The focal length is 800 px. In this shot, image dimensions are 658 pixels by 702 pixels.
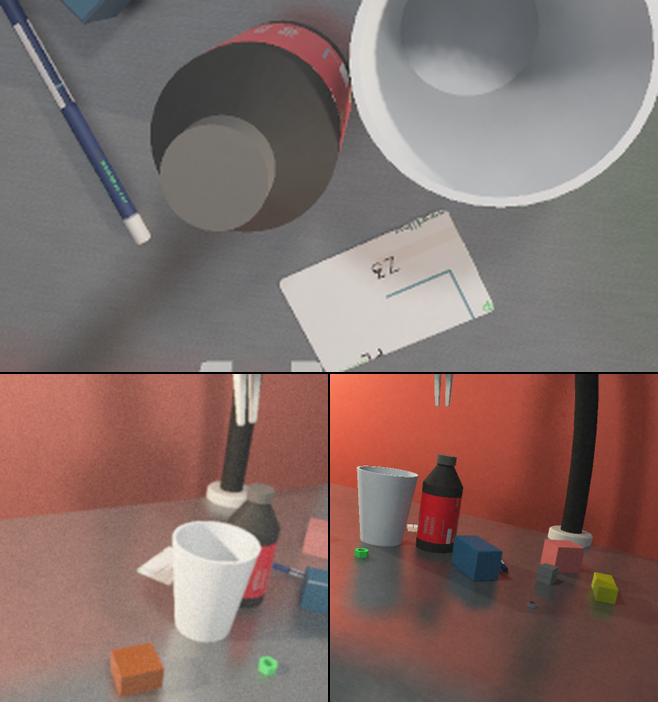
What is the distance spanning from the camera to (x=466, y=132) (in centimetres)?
30.1

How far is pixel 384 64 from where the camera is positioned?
0.289 metres

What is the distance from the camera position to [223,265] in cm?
37.9

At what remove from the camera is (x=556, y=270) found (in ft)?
1.205

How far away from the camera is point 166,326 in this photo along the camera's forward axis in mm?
390
